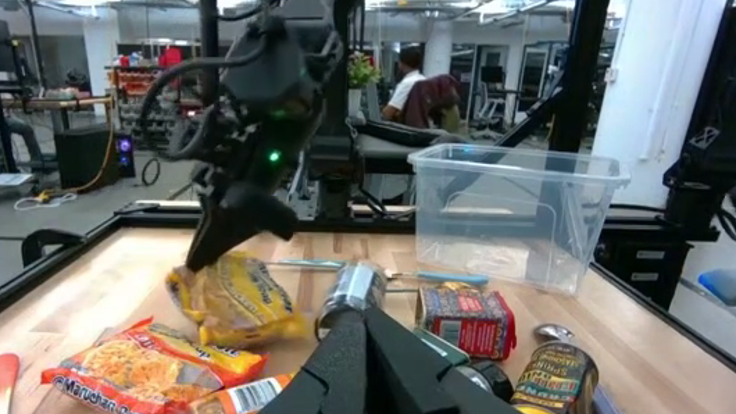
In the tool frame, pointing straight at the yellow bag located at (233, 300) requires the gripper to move down.
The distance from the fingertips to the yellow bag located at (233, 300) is 12.8 in.
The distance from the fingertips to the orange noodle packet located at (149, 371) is 10.5 in.
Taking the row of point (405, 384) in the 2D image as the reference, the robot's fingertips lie above it.
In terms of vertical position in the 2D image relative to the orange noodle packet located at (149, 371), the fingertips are further up.
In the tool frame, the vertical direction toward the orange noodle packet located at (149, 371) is down.
